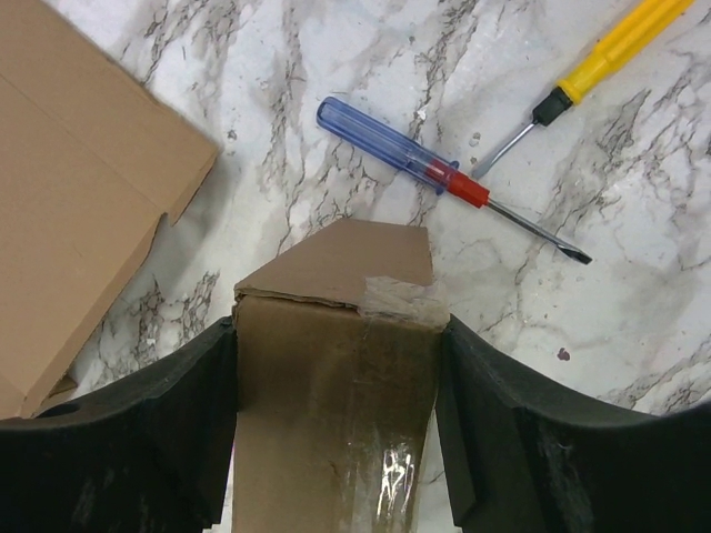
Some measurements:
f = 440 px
1. Is it false or true that the blue screwdriver @ (341, 119) lies on the side of the yellow screwdriver @ (636, 33) opposite the right?
true
2. Pick the item nearer the photo's right edge: the blue screwdriver @ (341, 119) or the yellow screwdriver @ (636, 33)?
the yellow screwdriver
